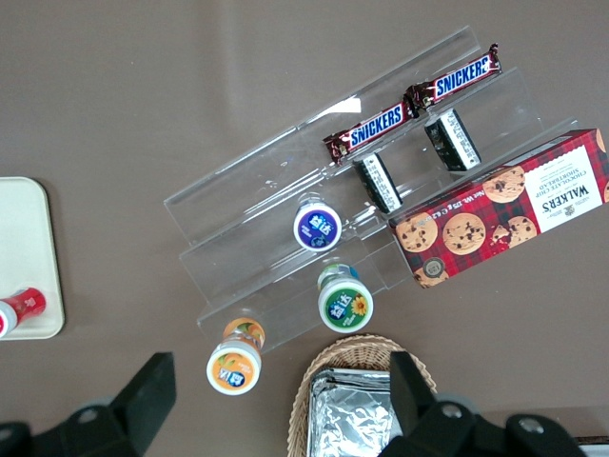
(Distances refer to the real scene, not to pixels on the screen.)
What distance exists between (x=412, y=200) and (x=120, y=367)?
20.89 inches

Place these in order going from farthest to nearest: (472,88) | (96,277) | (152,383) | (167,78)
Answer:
1. (96,277)
2. (167,78)
3. (472,88)
4. (152,383)

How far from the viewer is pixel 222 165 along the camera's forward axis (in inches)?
21.81

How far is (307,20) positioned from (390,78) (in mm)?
140

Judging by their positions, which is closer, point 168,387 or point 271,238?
point 168,387

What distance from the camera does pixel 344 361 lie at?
59.4 cm

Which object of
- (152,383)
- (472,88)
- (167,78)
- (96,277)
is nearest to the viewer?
(152,383)

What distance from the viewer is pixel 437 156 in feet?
1.800

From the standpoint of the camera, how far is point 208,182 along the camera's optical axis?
1.823 ft

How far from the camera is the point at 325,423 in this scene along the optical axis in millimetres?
563

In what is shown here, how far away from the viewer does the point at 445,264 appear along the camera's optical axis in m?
0.419

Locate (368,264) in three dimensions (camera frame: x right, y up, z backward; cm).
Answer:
(7.6, -5.0, -49.3)

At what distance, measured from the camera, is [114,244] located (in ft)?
1.883

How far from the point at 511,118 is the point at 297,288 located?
15.57 inches

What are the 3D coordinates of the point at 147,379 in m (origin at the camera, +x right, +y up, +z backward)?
(-0.052, -0.049, -0.120)

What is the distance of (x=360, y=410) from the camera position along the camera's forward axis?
568 millimetres

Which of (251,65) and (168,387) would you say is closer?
(168,387)

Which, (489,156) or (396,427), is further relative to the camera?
(396,427)

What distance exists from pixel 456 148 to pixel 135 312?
0.521m

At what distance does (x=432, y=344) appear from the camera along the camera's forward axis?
0.610 meters

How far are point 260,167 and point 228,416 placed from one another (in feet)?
1.349

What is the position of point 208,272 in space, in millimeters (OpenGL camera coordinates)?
(-155, -72, -578)

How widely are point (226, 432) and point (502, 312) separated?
1.606 feet
